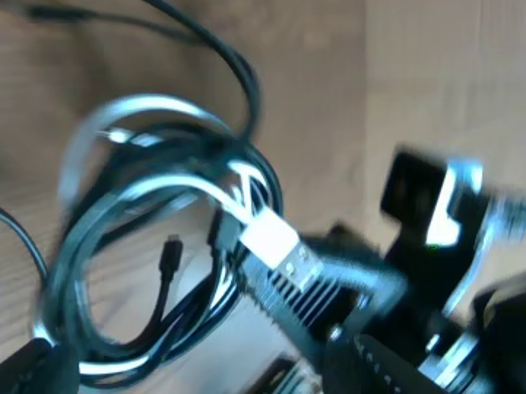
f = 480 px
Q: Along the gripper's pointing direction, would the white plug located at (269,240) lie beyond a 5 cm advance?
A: yes
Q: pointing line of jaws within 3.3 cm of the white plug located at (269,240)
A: no
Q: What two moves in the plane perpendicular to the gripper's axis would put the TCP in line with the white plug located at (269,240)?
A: 3.1 cm right, then 3.8 cm down
